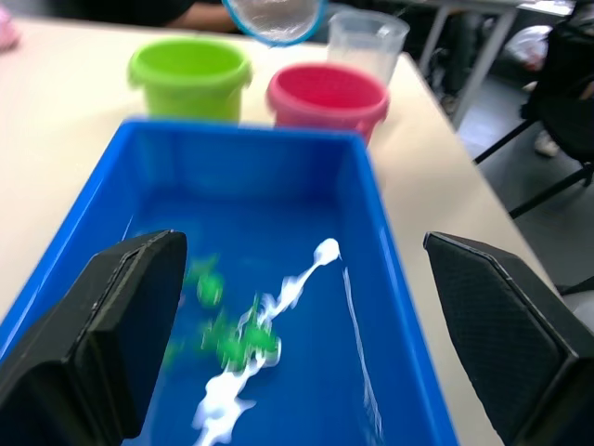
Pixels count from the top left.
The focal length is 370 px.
**Question:** What is the depth value of the point at <147, 242>?
**Answer:** That's 7.8 centimeters.

**Question:** Please tell me the depth of the point at <61, 242> as seen from the camera.
**Answer:** Looks like 18.5 centimeters.

**Question:** Say the depth of the point at <267, 287>.
**Answer:** I'd estimate 24.2 centimeters.

**Question:** What's the distance from my viewpoint to the point at <136, 208>?
**Answer:** Its depth is about 27.8 centimeters.

